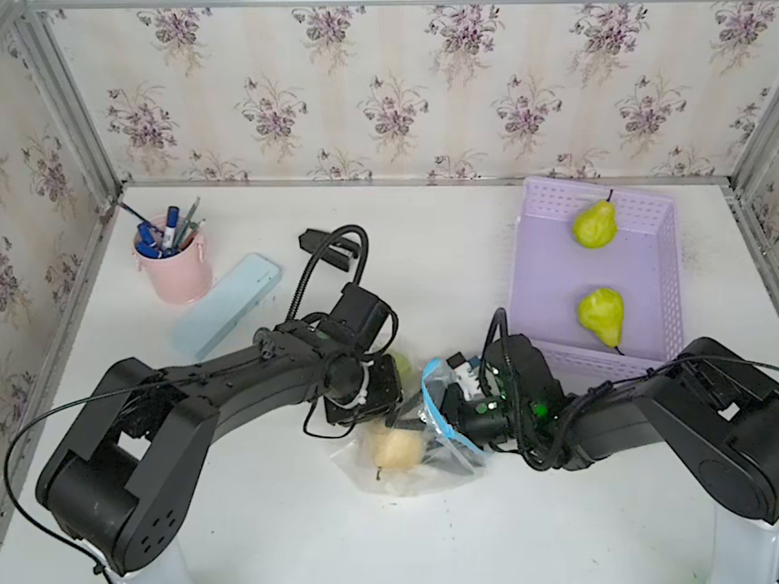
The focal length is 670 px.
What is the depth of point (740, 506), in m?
0.517
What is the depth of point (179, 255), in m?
0.980
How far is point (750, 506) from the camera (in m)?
0.508
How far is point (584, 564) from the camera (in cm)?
81.5
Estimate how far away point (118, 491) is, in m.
0.468
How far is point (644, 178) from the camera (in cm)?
128.3
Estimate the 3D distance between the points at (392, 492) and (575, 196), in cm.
58.2
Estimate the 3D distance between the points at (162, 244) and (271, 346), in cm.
47.7
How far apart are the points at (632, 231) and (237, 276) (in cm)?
66.7
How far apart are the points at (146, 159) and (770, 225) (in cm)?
114.8
